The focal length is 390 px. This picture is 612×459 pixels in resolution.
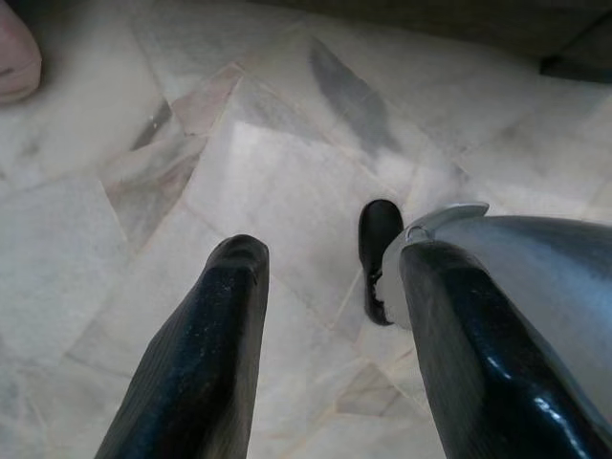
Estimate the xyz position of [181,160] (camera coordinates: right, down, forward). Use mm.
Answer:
(-210, -112, 643)

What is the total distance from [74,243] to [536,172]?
768 millimetres

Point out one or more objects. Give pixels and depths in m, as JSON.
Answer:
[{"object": "marble floor", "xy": [116, 239], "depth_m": 0.657}]

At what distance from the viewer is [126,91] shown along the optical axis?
64.6 cm

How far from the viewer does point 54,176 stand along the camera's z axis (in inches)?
26.01

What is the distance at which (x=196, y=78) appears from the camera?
63.5cm

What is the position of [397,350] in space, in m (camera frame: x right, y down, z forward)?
(0.143, 0.197, 0.624)

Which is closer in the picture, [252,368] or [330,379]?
[252,368]

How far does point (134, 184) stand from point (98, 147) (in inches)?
3.46

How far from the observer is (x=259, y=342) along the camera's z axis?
87mm

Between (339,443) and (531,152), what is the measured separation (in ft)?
1.833

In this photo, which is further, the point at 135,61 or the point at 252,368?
the point at 135,61

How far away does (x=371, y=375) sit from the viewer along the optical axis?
0.628 metres

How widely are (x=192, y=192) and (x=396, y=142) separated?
13.40 inches

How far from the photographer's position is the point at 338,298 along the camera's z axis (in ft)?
2.068

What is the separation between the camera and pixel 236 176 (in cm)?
63.6

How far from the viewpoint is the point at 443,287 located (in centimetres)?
7.3

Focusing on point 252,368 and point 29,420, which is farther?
point 29,420
